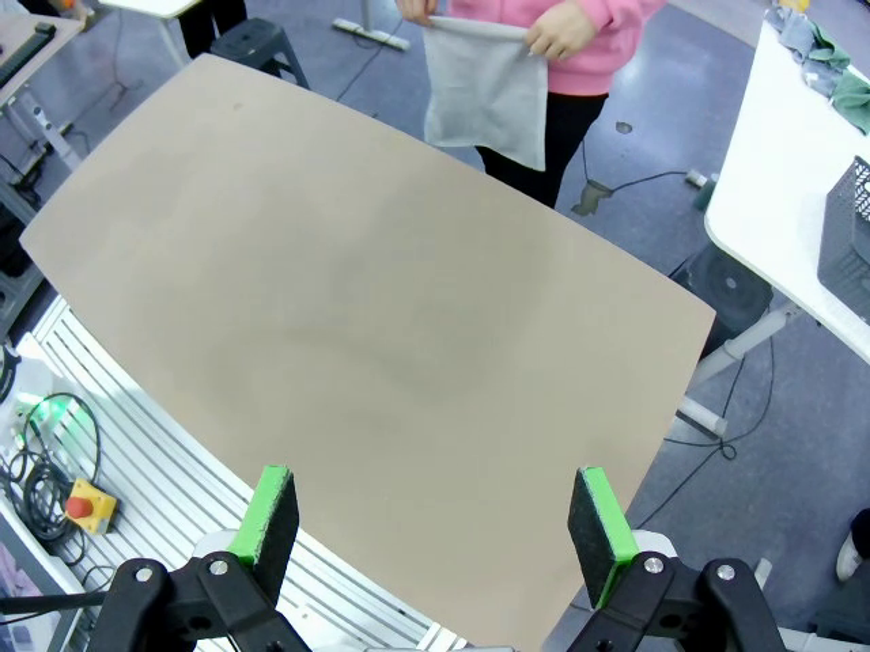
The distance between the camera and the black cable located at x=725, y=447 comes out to 148.0 cm.
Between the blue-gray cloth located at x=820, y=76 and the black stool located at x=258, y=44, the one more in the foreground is the blue-gray cloth.
